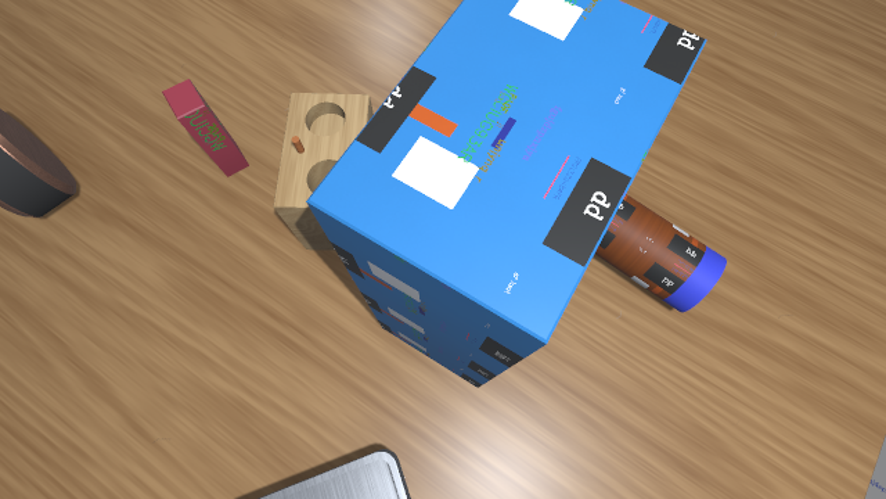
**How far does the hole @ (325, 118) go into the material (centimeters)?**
About 1.2 centimetres

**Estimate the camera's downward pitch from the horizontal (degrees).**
About 71 degrees

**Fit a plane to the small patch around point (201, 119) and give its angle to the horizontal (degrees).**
About 90 degrees

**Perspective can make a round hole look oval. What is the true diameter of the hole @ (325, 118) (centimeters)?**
About 2.6 centimetres

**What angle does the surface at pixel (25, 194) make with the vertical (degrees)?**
About 7 degrees

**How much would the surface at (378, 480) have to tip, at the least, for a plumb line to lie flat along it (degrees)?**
About 90 degrees

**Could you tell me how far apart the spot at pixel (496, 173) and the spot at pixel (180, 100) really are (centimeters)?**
About 25.6 centimetres

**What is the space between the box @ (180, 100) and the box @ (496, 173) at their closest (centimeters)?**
About 16.1 centimetres

